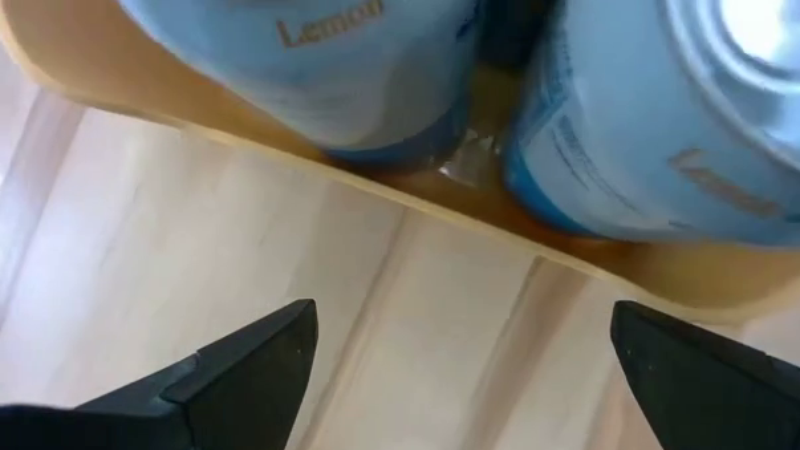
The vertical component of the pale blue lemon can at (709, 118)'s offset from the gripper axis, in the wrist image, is 52mm up.
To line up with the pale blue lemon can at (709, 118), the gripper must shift right.
